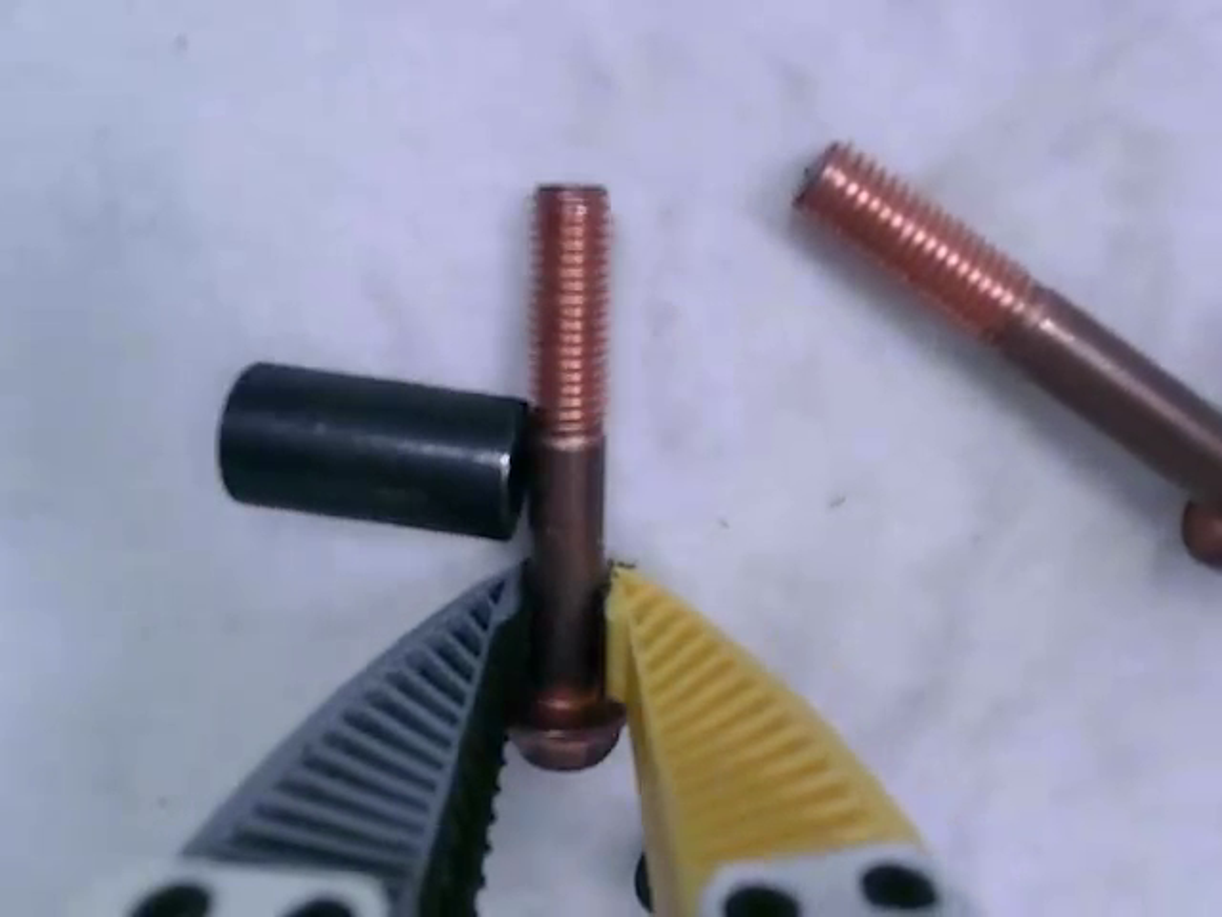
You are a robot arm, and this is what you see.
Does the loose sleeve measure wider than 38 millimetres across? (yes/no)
No.
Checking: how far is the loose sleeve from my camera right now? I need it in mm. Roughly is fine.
Around 101 millimetres.
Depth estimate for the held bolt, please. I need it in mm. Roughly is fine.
Around 107 millimetres.
